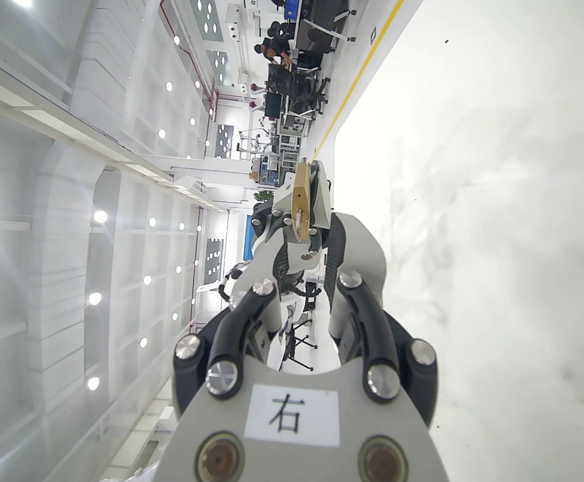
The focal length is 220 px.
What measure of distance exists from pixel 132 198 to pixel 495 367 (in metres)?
5.203

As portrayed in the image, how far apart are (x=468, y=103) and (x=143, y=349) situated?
238.31 inches

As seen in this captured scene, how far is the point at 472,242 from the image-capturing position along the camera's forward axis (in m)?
0.195

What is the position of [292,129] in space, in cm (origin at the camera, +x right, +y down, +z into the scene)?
(-20.9, -215.0, 474.5)

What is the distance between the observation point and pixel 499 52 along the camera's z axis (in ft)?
0.547

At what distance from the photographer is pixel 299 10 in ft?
6.883

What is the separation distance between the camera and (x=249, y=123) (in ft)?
19.767

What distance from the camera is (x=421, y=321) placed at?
257 millimetres

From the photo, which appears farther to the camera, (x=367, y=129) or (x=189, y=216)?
(x=189, y=216)

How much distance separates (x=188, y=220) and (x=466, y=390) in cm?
655.3

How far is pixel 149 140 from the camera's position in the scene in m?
4.227

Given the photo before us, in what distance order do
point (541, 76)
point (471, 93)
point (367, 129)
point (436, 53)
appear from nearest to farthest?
point (541, 76) → point (471, 93) → point (436, 53) → point (367, 129)

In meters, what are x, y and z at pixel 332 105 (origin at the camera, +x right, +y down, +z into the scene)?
(0.464, -1.919, 3.405)

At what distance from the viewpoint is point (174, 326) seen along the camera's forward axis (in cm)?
537.9

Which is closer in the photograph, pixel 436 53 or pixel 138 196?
pixel 436 53

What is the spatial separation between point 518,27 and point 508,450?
0.324m

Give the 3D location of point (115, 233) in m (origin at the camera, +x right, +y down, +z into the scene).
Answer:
(-3.342, 0.094, 3.638)

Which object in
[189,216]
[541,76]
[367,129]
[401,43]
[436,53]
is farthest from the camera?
[189,216]

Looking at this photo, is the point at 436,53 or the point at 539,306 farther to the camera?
the point at 436,53

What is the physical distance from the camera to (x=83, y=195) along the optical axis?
3.011m

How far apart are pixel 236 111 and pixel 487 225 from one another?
23.315 ft

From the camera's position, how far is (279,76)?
3699 millimetres

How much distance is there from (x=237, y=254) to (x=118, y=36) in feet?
16.741
